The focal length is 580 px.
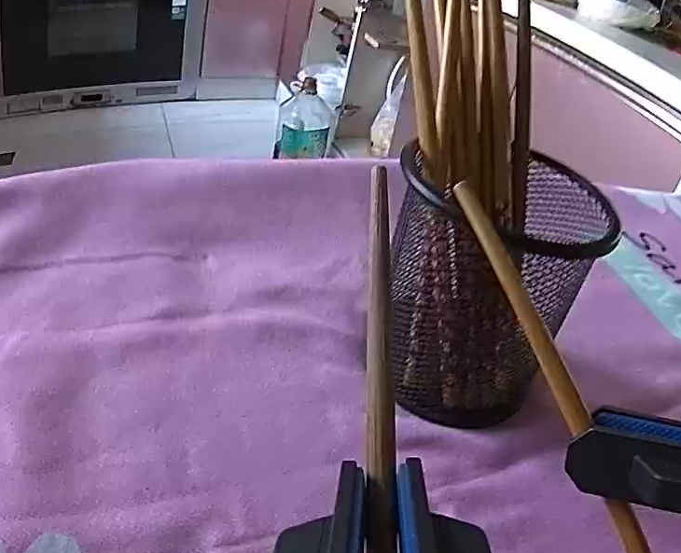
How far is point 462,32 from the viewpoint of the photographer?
0.710 feet

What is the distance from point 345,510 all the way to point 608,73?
33.51 inches

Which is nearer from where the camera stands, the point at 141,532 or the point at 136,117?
the point at 141,532

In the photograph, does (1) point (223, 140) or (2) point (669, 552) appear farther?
(1) point (223, 140)

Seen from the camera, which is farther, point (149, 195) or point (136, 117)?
point (136, 117)

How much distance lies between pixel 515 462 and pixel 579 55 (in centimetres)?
79.5

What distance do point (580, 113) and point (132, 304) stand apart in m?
0.79

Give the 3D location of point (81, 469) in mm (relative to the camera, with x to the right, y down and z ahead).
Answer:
(-92, 65, 179)

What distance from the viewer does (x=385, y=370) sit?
0.462 ft

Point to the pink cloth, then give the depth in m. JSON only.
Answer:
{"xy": [0, 382], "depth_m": 0.198}

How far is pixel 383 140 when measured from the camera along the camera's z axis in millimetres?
1582

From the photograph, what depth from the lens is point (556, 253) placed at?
0.565 ft

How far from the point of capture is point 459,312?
20.2cm

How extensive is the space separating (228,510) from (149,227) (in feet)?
0.54

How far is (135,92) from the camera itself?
210.9cm

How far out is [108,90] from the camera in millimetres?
2057

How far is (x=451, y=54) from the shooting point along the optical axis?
0.698ft

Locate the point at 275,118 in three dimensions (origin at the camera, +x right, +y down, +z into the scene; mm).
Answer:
(-255, -615, 2176)
